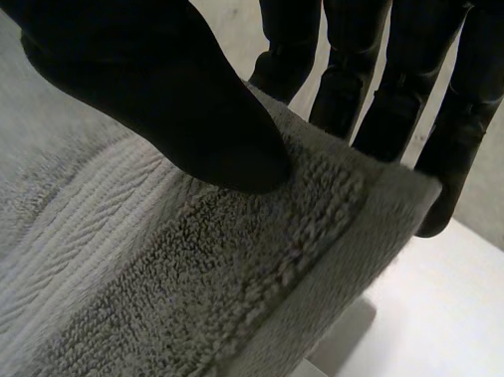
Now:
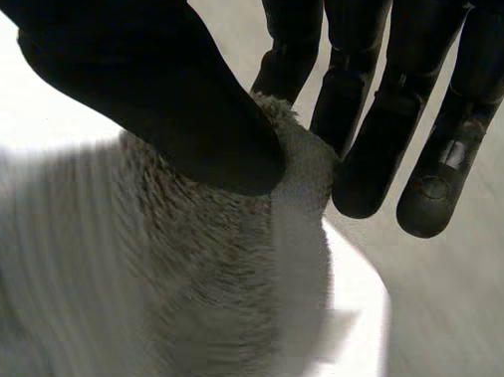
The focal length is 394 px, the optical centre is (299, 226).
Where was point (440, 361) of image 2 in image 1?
out of view
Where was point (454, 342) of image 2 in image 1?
out of view
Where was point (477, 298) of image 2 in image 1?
out of view
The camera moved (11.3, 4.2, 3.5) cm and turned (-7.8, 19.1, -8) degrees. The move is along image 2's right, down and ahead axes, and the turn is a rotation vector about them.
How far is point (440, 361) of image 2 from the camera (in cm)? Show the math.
Same point in image 1: out of view, so can't triangulate
Depth by eye ≈ 62.2 cm
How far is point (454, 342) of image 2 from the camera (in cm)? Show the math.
Same point in image 1: out of view, so can't triangulate
Depth by eye ≈ 61.0 cm
